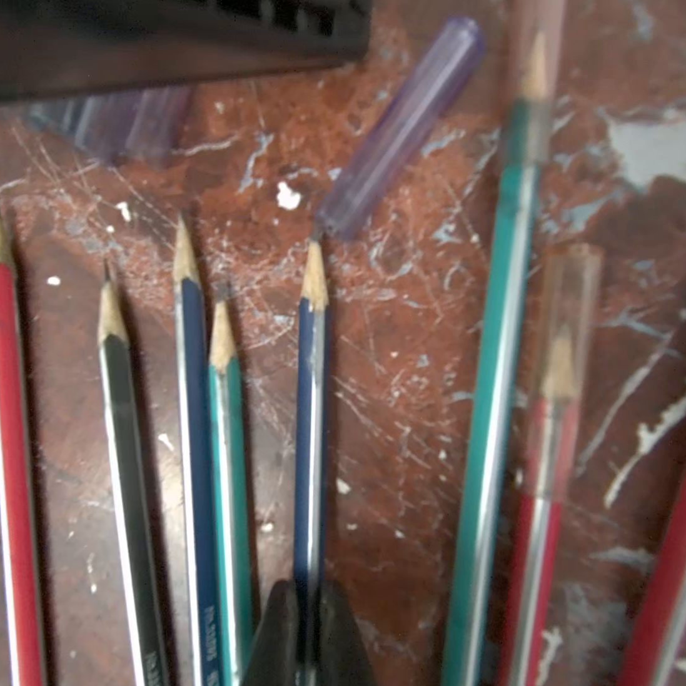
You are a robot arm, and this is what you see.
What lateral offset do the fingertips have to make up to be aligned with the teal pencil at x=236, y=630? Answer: Left: 0.6 inches.
